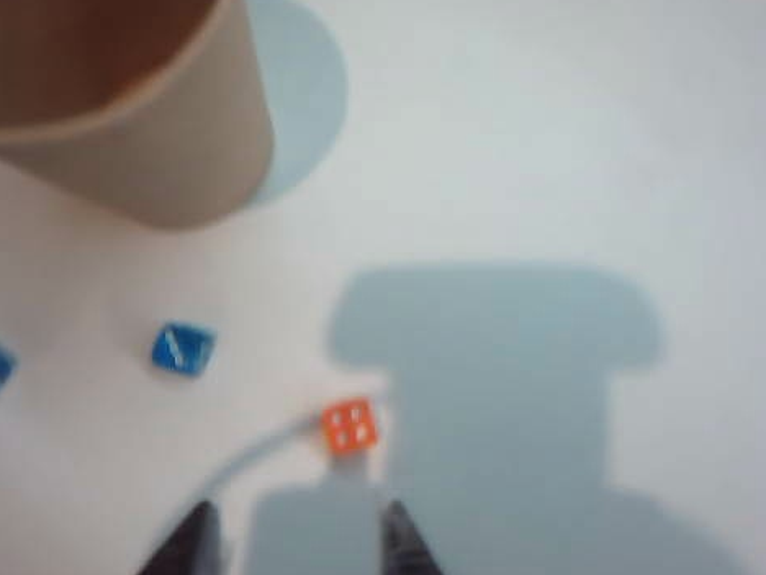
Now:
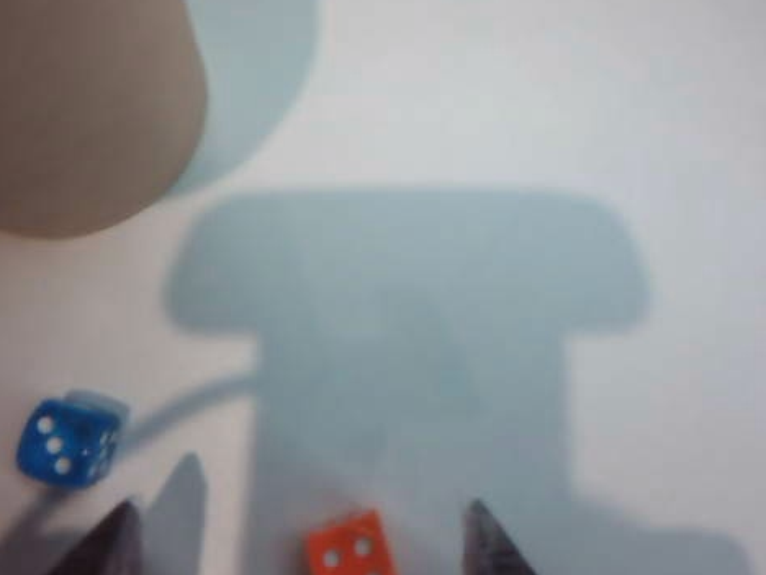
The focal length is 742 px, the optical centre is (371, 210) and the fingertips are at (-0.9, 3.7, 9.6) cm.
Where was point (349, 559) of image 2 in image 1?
[347, 420]
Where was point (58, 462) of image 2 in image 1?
[177, 359]
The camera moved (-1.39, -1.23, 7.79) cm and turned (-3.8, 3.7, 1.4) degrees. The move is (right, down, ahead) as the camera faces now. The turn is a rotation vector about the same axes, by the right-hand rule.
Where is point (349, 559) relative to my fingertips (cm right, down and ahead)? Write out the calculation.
In image 1: (347, 420)
Lens distortion: small
With the camera's turn undone = (347, 420) rotated by (3.8, -3.7, -1.4) degrees = (304, 370)
Disparity in y = 370 - 559 = -189 px
Pixels from centre = 370 - 210 = 160 px
Depth = (focal length · move down - pixels from centre · move ahead) / disparity = (742 · (-1.23) - 160 · 7.79) / (-189) = (-912.66 - 1246.4) / (-189) = -2159.06 / (-189) = 11.4 cm
Right of the camera = (x - centre x) · depth / focal length = (349 - 371) · 11.4 / 742 = -0.3 cm
Down from the camera = (y - centre y) · depth / focal length = (559 - 210) · 11.4 / 742 = 5.4 cm
Offset = (right, down, depth) - fingertips = (-0.3, 5.4, 11.4) - (-0.9, 3.7, 9.6) = (0.6, 1.7, 1.8) cm
Between the fingers? no
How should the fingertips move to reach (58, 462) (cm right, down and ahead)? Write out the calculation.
In image 1: (177, 359)
Lens distortion: small
With the camera's turn undone = (177, 359) rotated by (3.8, -3.7, -1.4) degrees = (131, 316)
Disparity in y = 316 - 462 = -146 px
Pixels from centre = 316 - 210 = 106 px
Depth = (focal length · move down - pixels from centre · move ahead) / disparity = (742 · (-1.23) - 106 · 7.79) / (-146) = (-912.66 - 825.74) / (-146) = -1738.4 / (-146) = 11.9 cm
Right of the camera = (x - centre x) · depth / focal length = (58 - 371) · 11.9 / 742 = -5.0 cm
Down from the camera = (y - centre y) · depth / focal length = (462 - 210) · 11.9 / 742 = 4.0 cm
Offset = (right, down, depth) - fingertips = (-5.0, 4.0, 11.9) - (-0.9, 3.7, 9.6) = (-4.1, 0.3, 2.3) cm
Between the fingers? no
